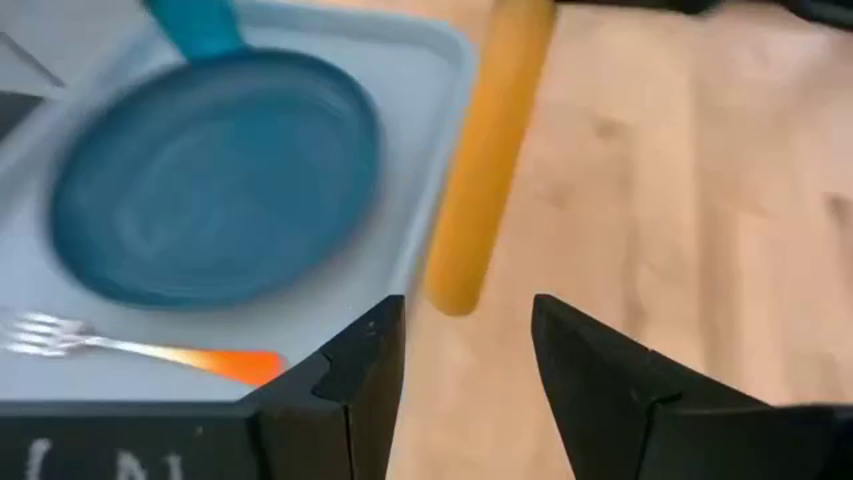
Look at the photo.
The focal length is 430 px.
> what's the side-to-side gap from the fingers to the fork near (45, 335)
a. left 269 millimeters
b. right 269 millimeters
a
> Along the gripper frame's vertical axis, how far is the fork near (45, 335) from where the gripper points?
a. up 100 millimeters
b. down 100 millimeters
b
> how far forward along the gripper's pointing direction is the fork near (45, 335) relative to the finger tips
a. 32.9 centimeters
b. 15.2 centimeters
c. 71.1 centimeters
b
